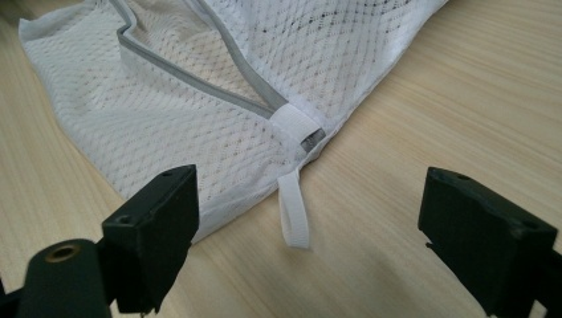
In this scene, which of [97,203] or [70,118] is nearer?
[97,203]

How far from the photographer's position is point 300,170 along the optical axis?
14.6 centimetres

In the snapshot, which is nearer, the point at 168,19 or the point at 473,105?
the point at 473,105

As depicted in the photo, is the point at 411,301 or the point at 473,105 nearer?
the point at 411,301

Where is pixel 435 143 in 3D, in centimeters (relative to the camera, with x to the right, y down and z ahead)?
(8.0, -0.8, 14.8)

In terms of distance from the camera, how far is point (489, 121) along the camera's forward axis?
15.3 centimetres

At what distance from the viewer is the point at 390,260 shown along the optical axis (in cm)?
11.8

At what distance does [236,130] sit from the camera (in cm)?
16.3

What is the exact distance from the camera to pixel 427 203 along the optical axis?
86mm

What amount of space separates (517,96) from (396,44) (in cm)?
7.3

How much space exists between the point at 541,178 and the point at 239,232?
0.464 ft

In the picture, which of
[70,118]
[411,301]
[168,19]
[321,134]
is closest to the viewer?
[411,301]

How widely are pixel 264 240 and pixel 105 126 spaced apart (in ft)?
0.408

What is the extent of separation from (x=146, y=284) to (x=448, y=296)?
0.107 meters

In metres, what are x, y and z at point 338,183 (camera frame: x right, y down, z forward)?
(0.028, 0.012, 0.140)

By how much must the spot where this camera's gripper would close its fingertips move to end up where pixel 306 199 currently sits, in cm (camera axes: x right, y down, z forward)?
(0.4, 1.3, 2.4)

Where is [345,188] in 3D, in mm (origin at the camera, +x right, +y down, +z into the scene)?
(31, 14, 138)

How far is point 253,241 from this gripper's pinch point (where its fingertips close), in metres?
0.039

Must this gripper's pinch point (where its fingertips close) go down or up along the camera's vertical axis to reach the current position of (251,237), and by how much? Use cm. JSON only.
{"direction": "down", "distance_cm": 2.9}

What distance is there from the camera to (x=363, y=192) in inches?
5.35

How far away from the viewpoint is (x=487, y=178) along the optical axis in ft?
0.442

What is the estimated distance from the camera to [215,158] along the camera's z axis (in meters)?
0.154

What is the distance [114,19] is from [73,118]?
115mm

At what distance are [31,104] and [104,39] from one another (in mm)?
75

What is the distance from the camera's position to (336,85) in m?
0.161

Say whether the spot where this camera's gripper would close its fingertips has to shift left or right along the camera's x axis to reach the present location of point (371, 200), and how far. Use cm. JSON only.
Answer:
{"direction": "right", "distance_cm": 3.3}

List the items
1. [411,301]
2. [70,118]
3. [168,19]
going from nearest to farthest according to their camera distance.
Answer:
[411,301]
[70,118]
[168,19]
